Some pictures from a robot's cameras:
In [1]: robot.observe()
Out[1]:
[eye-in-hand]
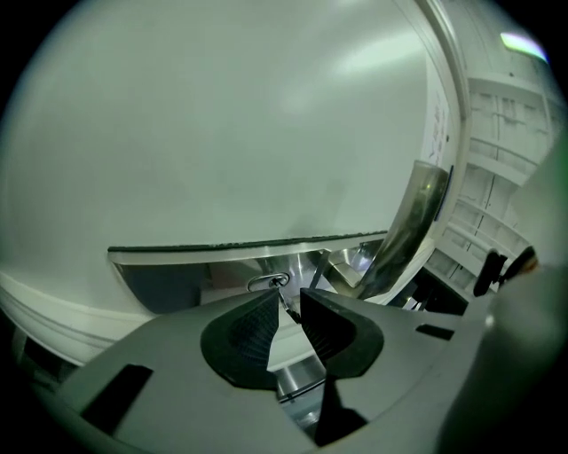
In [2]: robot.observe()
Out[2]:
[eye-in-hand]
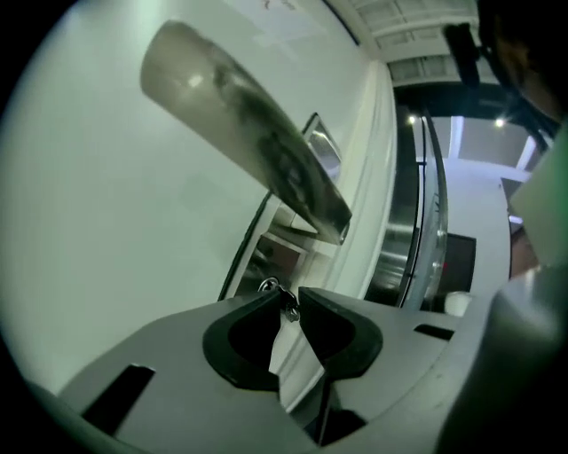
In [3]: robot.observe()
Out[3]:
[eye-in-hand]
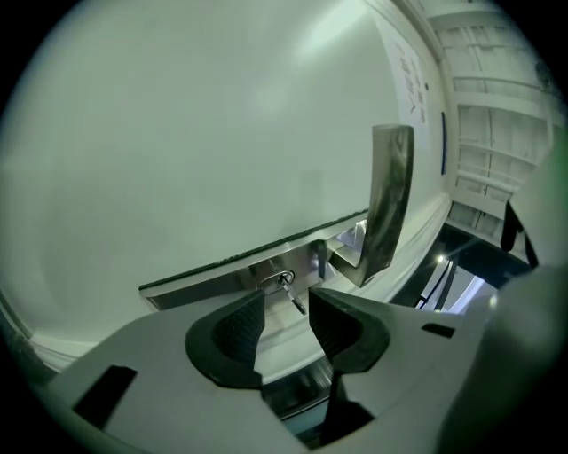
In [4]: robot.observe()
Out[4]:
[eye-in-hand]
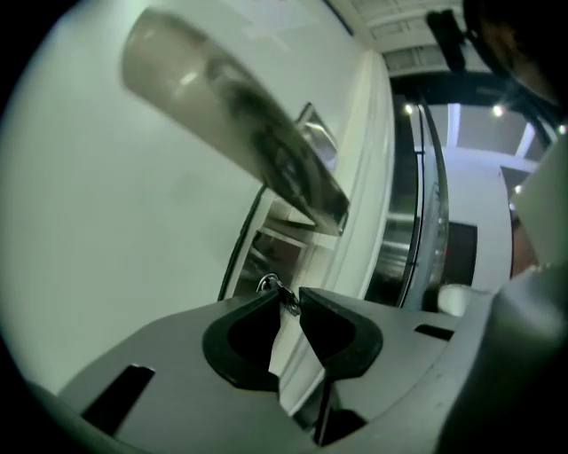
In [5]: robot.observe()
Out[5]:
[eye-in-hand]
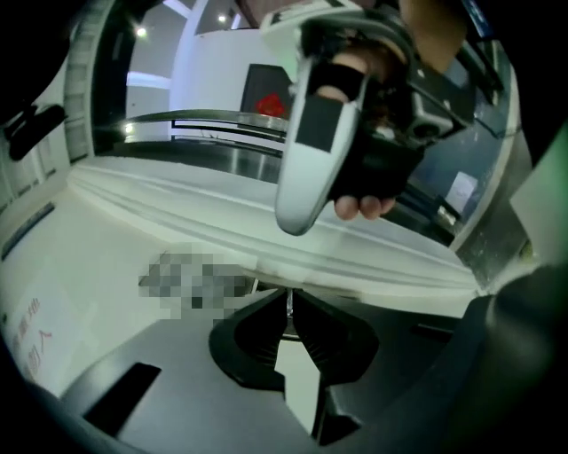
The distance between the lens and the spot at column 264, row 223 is twenty-two centimetres.
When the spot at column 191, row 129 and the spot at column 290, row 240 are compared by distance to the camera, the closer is the spot at column 290, row 240.
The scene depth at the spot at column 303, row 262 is nineteen centimetres.
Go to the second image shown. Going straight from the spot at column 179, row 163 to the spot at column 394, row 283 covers forty-seven centimetres.
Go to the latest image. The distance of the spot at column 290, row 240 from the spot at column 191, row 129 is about fifty-one centimetres.
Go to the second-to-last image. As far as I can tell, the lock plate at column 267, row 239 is ten centimetres from the camera.
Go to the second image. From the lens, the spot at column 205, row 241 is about eight centimetres away.
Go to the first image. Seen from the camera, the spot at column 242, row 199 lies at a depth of eight centimetres.
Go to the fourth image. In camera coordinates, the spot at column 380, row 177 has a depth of nineteen centimetres.
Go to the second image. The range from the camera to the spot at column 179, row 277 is seven centimetres.
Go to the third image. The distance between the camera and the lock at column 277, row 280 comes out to twelve centimetres.
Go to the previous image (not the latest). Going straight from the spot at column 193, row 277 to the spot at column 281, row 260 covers seven centimetres.
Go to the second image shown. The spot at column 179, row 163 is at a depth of six centimetres.
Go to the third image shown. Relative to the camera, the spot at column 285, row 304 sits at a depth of fifteen centimetres.
